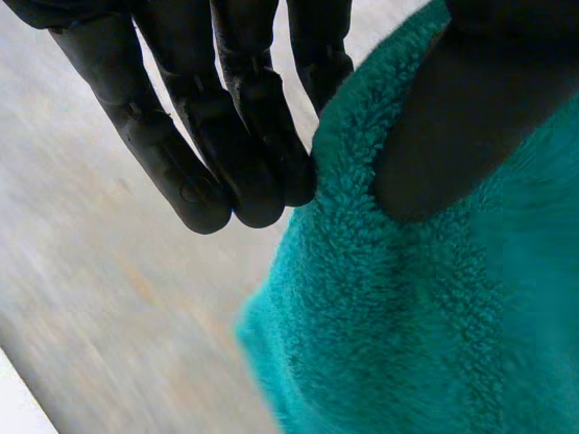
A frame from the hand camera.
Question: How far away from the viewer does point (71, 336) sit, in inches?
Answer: That's 24.6 inches.

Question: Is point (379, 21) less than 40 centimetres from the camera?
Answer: no

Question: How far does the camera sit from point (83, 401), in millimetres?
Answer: The depth is 601 millimetres.

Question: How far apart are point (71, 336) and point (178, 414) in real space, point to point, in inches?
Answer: They're about 8.1 inches apart.

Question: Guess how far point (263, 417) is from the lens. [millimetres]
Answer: About 572 millimetres from the camera.

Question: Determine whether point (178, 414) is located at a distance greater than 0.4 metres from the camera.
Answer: yes

